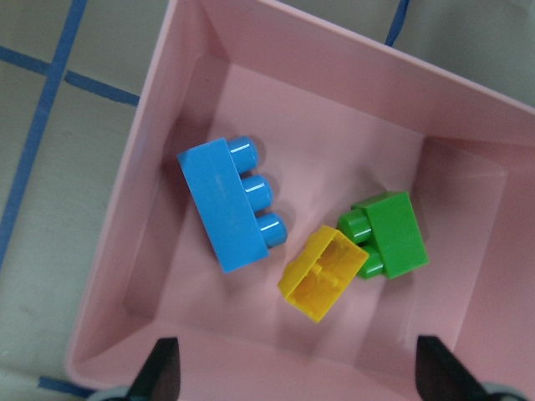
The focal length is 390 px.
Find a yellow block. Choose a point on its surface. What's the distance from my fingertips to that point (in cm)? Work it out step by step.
Where the fingertips would meet: at (299, 341), depth ≈ 16.0 cm
Yellow block: at (314, 280), depth ≈ 29.3 cm
Forward = object depth - fingertip depth = 29.3 - 16.0 = 13.3 cm
Right of the fingertips ≈ 2.2 cm
Down from the fingertips ≈ 0.2 cm
Distance = sqrt(forward^2 + right^2 + down^2) = sqrt(13.3^2 + 2.2^2 + 0.2^2) = 13.5 cm
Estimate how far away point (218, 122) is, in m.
0.32
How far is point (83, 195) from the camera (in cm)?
30.7
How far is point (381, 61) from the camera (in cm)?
24.7
